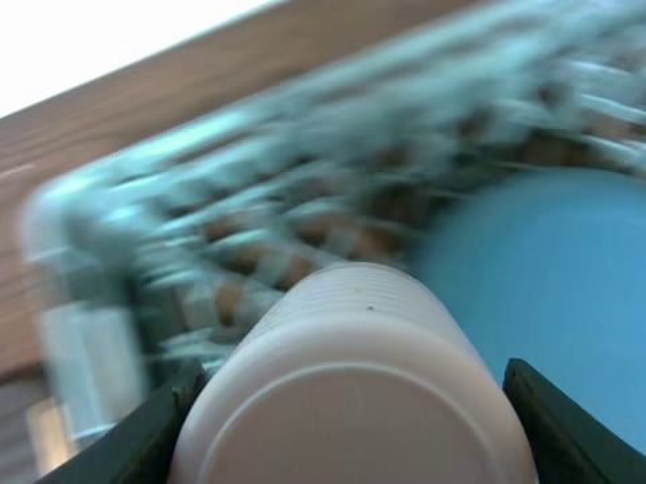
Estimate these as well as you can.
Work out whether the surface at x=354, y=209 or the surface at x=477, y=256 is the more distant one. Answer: the surface at x=354, y=209
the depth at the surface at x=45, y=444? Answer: about 32.0 cm
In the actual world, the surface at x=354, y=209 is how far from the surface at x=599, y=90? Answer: about 20.6 cm
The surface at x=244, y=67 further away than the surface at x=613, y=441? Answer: yes
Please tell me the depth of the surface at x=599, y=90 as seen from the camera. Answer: about 30.9 cm
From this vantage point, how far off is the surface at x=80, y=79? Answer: about 38.1 cm
